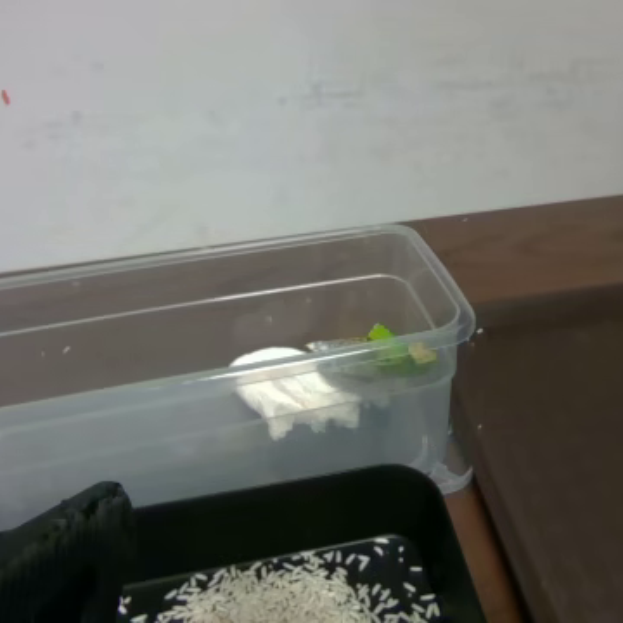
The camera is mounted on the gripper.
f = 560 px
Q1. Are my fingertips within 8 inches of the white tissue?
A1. Yes

